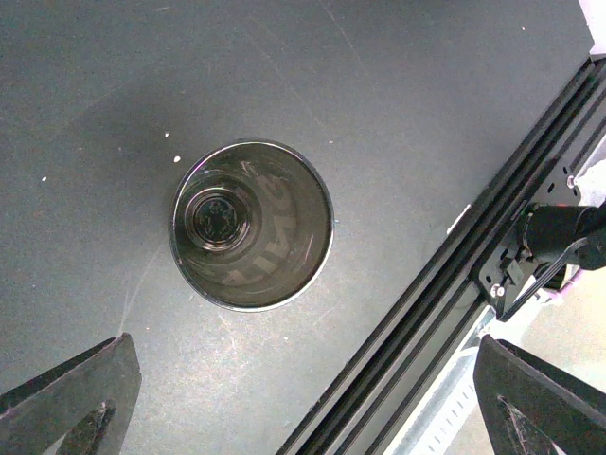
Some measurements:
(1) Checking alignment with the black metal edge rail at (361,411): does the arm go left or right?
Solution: Right
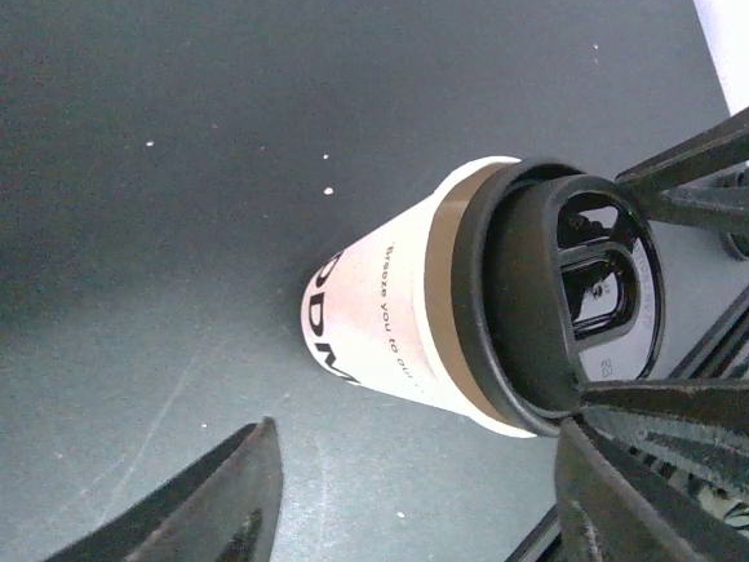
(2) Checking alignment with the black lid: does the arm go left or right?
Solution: Right
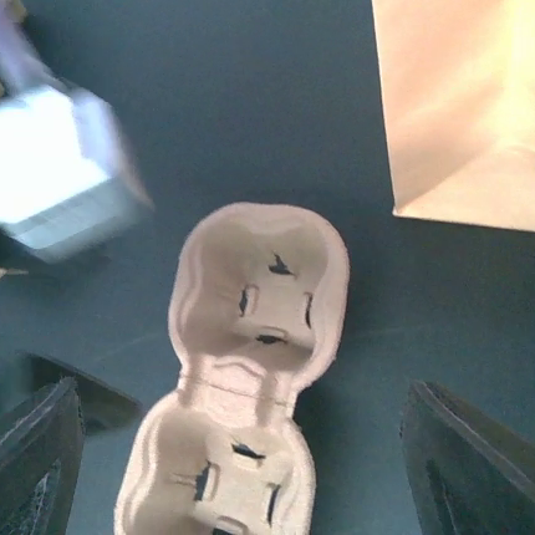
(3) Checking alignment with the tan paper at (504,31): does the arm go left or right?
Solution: Right
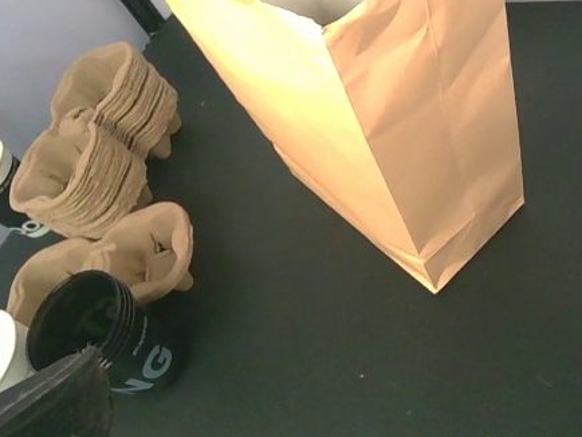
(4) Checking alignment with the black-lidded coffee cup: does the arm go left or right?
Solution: Left
